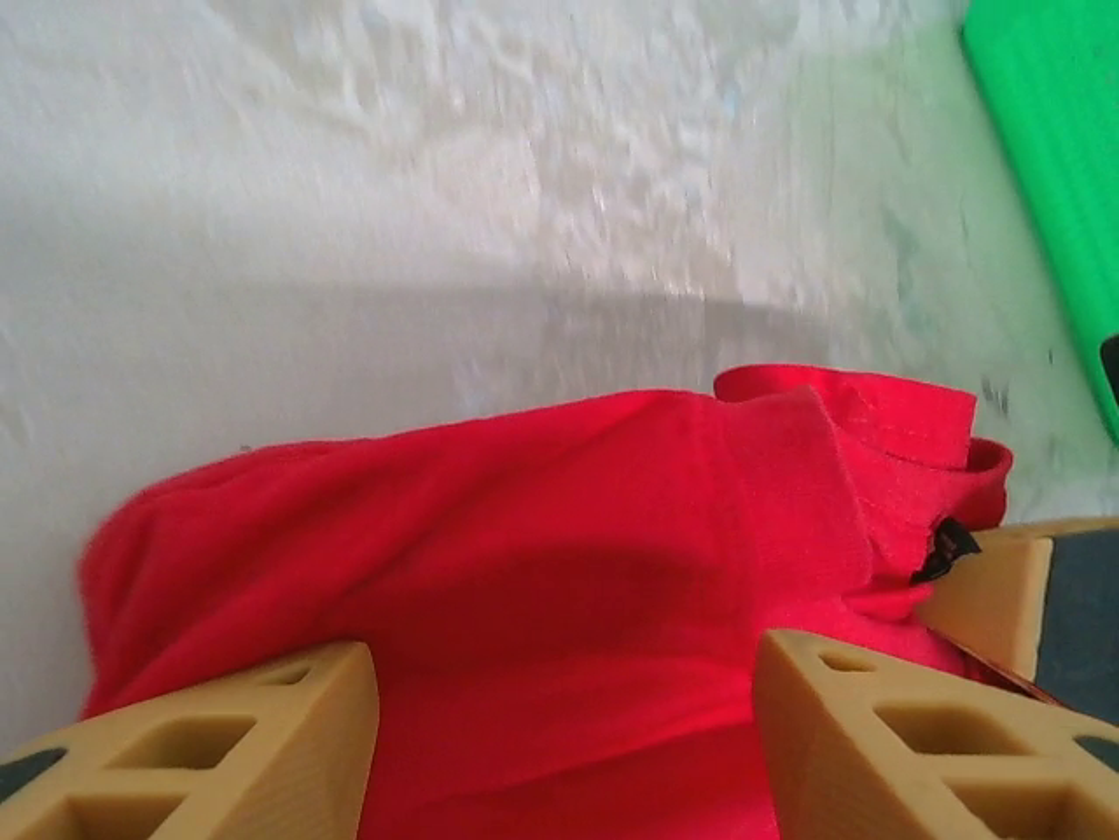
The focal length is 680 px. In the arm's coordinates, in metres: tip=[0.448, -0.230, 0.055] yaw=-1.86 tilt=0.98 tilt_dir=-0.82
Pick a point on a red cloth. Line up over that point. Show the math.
Red cloth: at (562, 578)
Spot straight below the gripper: (514, 663)
Offset right in the image ≈ 0.002 m
Offset up in the image ≈ 0.012 m
Image right, in the arm's axes = (cos(yaw), sin(yaw)) = (cos(-1.86), sin(-1.86)) = (-0.285, -0.958)
Image up, in the arm's axes = (-sin(yaw), cos(yaw)) = (0.958, -0.285)
Move = offset right * image right + offset up * image up = 0.002 * (-0.285, -0.958) + 0.012 * (0.958, -0.285) = (0.011, -0.005) m
Goal = tip + move = (0.448, -0.230) + (0.011, -0.005) = (0.459, -0.235) m
Length of the move = sqrt(0.011^2 + (-0.005)^2) = 0.012 m
Lined up already (within 0.02 m)? 0.012 < 0.02, so yes
